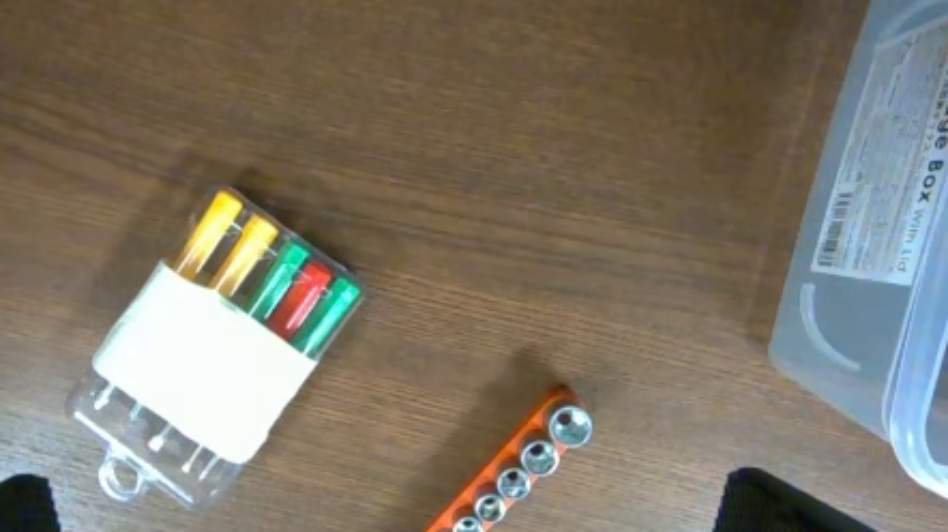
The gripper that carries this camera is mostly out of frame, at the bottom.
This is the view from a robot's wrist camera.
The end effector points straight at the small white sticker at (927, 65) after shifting 15.5 centimetres right and 3.6 centimetres up.
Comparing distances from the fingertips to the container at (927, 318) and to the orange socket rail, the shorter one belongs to the container.
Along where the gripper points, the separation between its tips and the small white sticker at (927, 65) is 13.4 centimetres.
